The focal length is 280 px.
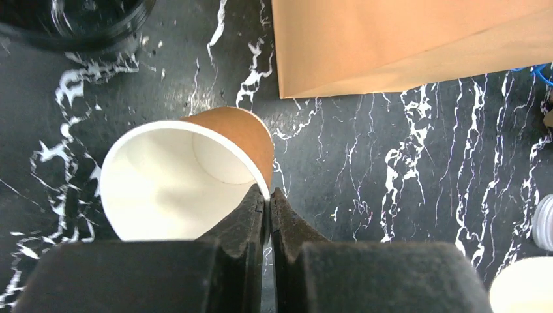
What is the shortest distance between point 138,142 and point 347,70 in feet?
0.41

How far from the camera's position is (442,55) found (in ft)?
0.44

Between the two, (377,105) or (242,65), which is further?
(377,105)

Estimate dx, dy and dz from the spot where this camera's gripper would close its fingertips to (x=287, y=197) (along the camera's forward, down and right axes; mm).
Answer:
(135, 21, 18)

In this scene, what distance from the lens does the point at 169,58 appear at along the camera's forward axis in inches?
9.23

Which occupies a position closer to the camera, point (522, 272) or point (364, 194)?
point (522, 272)

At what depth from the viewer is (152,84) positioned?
23.1 cm

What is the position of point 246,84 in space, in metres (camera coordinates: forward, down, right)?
(0.260, -0.069, -0.023)

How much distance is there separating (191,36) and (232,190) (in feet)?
0.46

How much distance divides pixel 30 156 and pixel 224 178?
145 mm

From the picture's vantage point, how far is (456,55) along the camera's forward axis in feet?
0.47

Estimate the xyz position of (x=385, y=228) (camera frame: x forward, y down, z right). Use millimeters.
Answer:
(335, 83, 136)

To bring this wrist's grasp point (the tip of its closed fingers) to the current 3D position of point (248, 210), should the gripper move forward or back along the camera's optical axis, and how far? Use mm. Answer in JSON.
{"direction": "back", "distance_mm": 42}

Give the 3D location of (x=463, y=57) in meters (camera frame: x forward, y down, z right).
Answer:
(0.150, -0.055, 0.103)

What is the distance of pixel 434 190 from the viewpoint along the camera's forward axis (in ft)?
1.19

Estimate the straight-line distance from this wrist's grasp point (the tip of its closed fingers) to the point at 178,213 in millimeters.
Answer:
54

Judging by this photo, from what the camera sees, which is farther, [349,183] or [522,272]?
[349,183]

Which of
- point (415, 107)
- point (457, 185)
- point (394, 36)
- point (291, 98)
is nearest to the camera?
point (394, 36)

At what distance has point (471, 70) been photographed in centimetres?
18.7

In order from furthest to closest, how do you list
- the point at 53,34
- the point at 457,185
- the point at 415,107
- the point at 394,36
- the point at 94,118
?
the point at 457,185 > the point at 415,107 > the point at 94,118 > the point at 53,34 > the point at 394,36

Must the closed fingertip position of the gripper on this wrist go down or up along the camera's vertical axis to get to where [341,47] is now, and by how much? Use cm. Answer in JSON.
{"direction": "up", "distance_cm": 8.6}

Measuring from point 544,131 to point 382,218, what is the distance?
0.34 metres

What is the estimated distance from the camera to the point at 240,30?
0.25 m

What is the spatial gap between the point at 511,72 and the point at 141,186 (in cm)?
50.6

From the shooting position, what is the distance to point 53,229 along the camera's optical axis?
213mm

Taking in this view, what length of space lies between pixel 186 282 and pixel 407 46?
138 mm

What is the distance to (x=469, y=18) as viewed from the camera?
10.3cm
